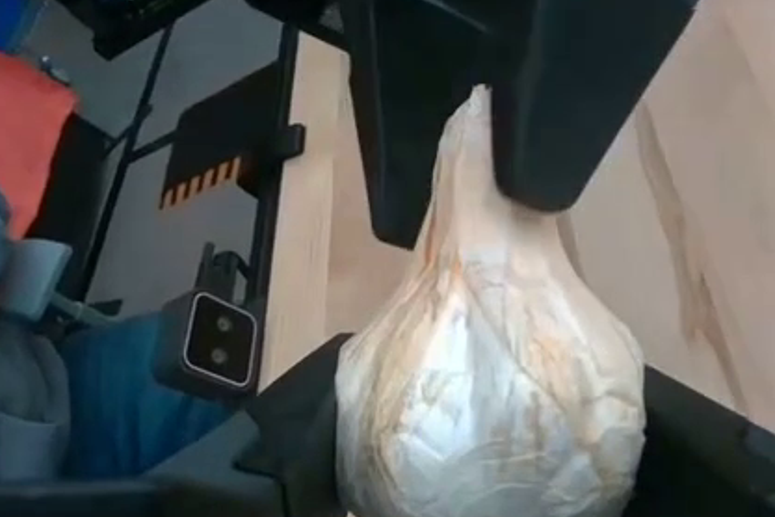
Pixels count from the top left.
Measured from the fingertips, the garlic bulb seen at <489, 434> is four centimetres away.
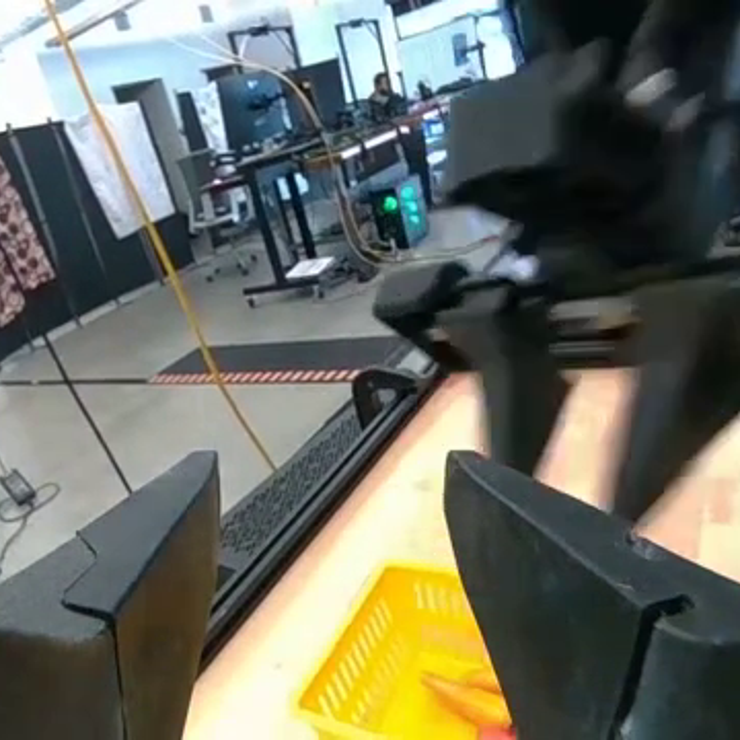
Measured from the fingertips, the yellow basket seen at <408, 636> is thirty centimetres away.
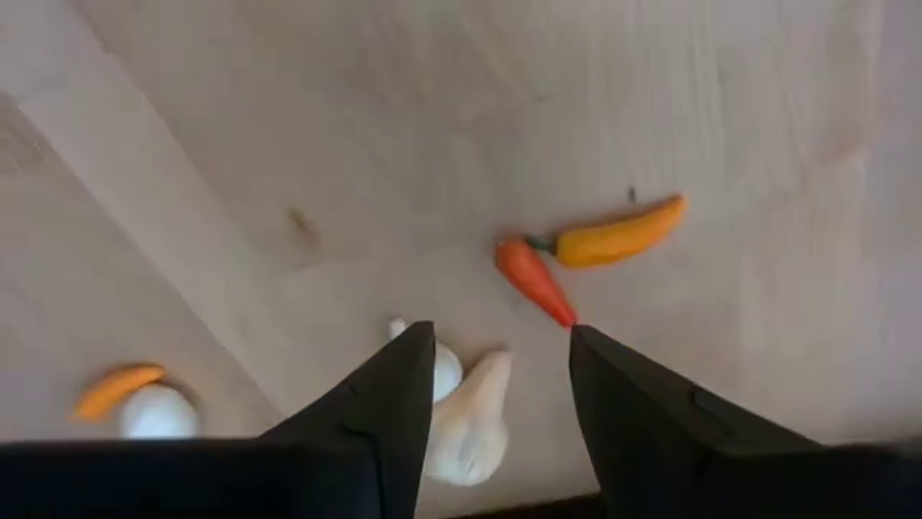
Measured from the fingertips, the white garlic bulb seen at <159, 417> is twenty-one centimetres away.
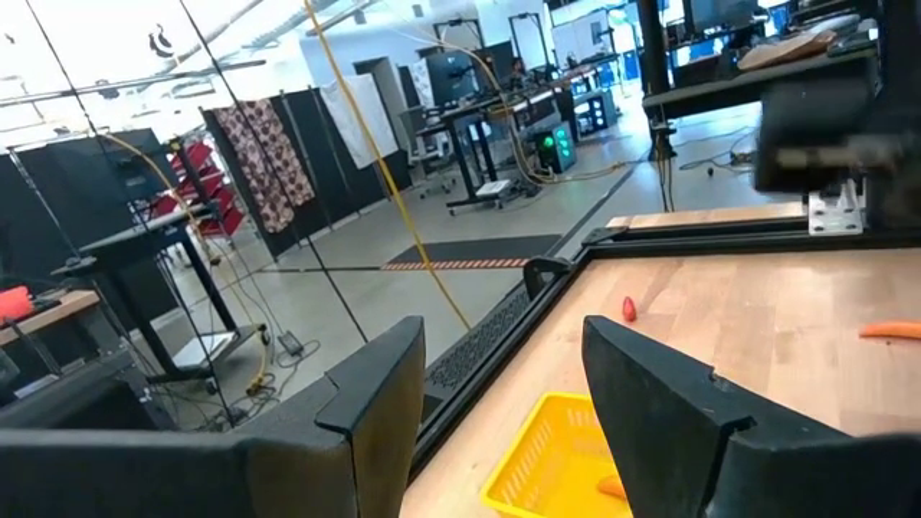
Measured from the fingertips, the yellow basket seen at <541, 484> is twenty-eight centimetres away.
